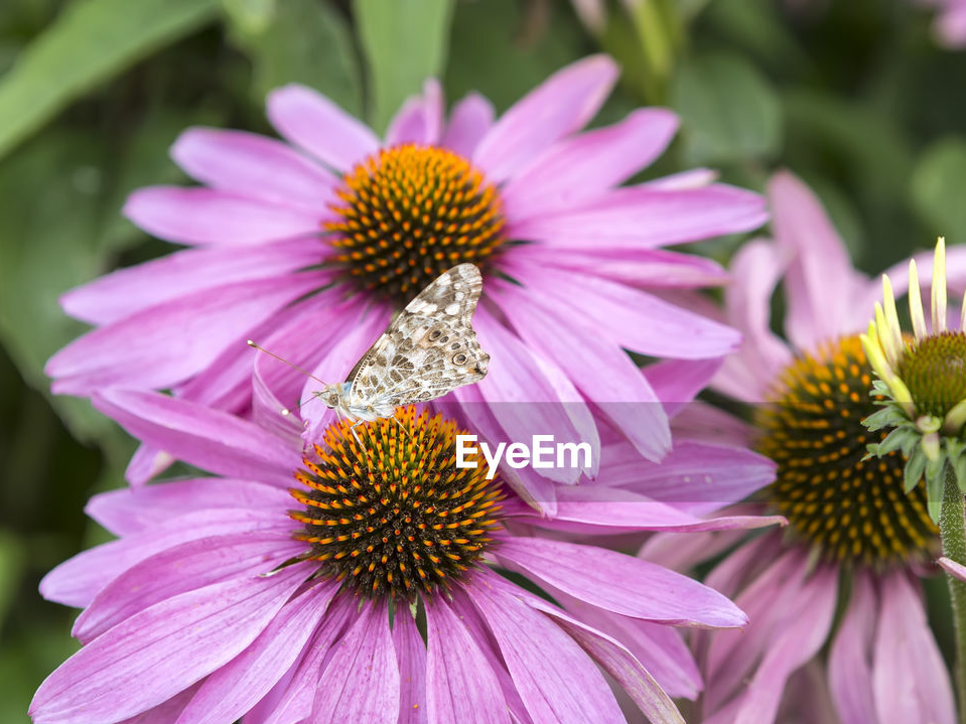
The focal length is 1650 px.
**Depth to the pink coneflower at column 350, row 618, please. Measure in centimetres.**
26.4 cm.

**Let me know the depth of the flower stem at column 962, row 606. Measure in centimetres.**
25.7 cm.

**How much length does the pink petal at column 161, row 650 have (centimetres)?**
4.8 cm.

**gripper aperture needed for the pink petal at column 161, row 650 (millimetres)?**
13 mm.

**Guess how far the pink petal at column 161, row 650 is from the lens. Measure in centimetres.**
24.9 cm.

